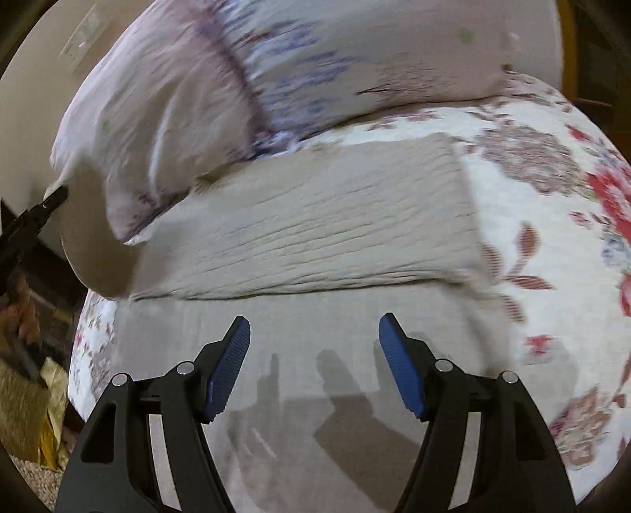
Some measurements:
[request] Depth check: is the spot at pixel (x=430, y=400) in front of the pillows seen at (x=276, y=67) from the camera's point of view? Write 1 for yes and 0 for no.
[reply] 1
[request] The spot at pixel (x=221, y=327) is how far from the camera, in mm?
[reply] roughly 170 millimetres
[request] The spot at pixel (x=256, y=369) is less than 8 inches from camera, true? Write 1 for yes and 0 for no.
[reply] 1
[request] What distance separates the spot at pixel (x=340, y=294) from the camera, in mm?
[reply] roughly 153 millimetres
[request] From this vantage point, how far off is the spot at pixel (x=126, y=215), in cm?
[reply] roughly 38.5 centimetres
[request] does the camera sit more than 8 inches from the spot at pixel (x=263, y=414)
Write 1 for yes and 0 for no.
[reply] 0
